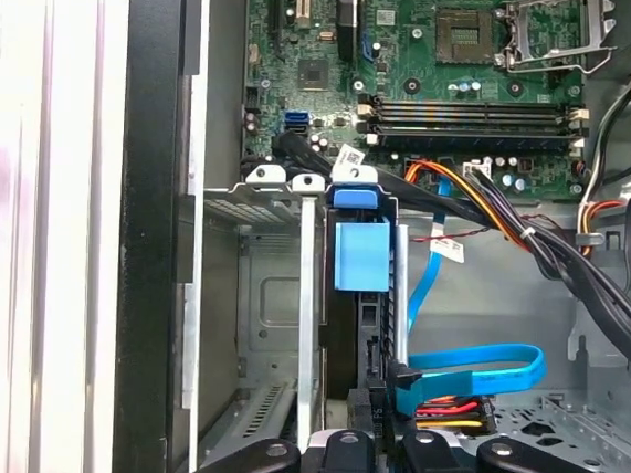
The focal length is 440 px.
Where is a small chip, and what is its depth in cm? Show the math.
Position in the image: (313, 72)
Edges: (312, 60), (312, 90)
Span in pixels = 90 - 60 = 30 px
Actual span ≈ 2.2 cm
Distance from the camera = focal length · actual span / span in pixels = 440 · 2.2 / 30 = 32.3 cm
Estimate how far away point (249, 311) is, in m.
0.32
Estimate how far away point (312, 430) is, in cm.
17.0
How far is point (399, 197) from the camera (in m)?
0.25
